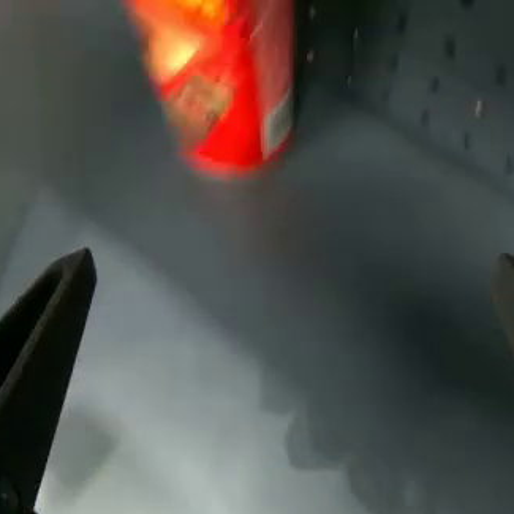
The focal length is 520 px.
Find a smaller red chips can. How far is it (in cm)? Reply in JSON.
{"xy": [223, 79], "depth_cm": 22.8}
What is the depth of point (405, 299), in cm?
27.9
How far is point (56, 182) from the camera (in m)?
0.313
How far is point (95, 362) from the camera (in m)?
0.279
